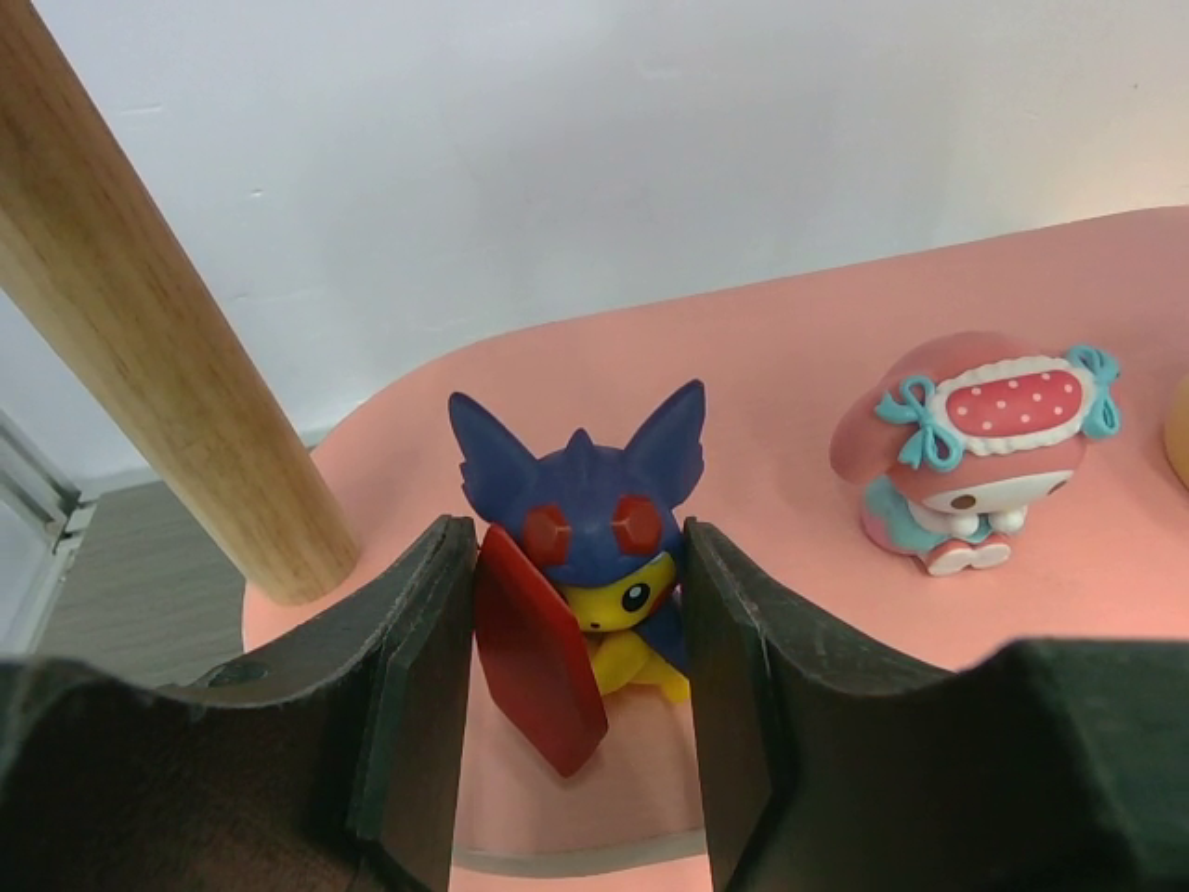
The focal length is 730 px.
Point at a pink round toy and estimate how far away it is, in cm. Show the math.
Pixel: (976, 426)
Edge pixels: (894, 364), (1046, 495)
Span in the image = sqrt((1046 - 894)^2 + (495 - 364)^2) = 201 px
Actual span: about 4.0 cm
Depth = focal length * actual span / span in the image = 730 * 4.0 / 201 = 14.5 cm
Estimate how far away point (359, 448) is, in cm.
23.0
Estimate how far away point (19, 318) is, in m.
0.474
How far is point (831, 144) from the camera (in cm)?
49.1
